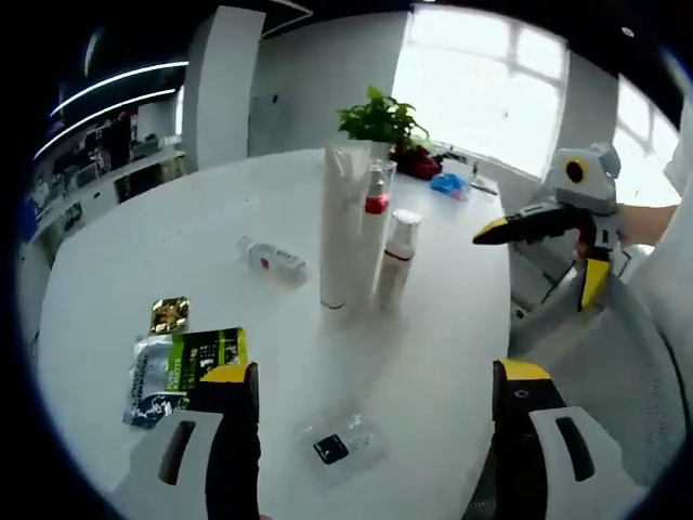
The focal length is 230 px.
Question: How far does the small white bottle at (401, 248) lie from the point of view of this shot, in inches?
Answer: The depth is 8.9 inches.

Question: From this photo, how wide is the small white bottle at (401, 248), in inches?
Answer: It measures about 1.1 inches.

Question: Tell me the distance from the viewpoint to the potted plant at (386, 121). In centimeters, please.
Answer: 81.0 centimeters, roughly.

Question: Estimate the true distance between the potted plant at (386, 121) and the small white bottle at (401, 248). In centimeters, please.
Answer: ~82.4 centimeters

